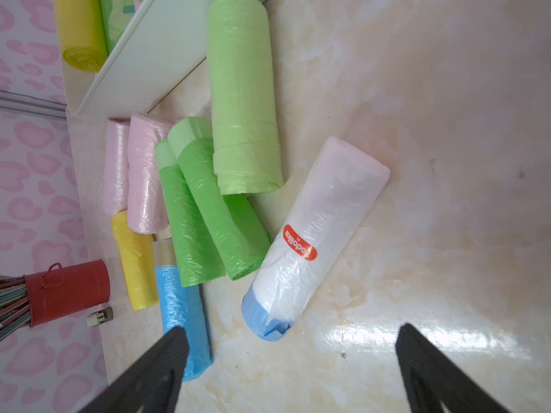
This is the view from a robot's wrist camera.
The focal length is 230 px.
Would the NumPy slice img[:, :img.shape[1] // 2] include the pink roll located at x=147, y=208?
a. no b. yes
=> b. yes
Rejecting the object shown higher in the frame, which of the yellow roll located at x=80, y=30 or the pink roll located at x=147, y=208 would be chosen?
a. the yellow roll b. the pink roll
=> b. the pink roll
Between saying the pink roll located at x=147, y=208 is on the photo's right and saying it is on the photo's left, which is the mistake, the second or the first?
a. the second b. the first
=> b. the first
